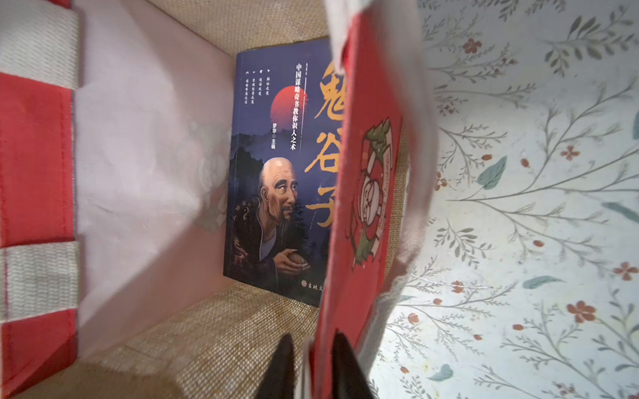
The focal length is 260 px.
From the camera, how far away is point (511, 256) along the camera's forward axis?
25.1 cm

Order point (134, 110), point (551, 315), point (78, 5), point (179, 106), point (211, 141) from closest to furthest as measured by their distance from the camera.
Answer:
point (78, 5), point (134, 110), point (179, 106), point (211, 141), point (551, 315)

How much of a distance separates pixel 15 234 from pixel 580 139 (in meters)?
0.410

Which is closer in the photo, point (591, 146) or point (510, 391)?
point (591, 146)

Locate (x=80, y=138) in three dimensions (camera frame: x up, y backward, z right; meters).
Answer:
(0.033, -0.149, -0.140)

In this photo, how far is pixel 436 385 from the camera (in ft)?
0.907

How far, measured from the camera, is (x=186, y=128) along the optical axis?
0.660ft

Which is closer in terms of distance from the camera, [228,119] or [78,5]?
[78,5]

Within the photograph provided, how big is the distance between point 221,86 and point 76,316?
18.4 cm

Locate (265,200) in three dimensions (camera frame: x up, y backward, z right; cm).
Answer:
(-0.1, -21.9, -4.7)

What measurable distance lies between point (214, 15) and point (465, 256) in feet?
0.977

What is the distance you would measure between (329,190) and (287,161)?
1.67 inches

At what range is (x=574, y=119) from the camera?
23.5cm

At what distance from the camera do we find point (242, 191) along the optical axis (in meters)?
0.229

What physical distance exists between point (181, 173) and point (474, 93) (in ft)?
0.931

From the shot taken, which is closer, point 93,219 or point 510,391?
point 93,219

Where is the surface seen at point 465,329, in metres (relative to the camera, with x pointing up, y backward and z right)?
(-0.126, -0.266, 0.152)

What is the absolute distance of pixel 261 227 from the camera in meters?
0.222

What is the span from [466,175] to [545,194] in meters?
0.068

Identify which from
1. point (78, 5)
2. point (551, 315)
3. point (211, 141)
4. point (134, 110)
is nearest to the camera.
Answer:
point (78, 5)

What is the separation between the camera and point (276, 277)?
0.217 metres

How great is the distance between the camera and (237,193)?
23.3cm

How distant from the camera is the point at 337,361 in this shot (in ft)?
0.256
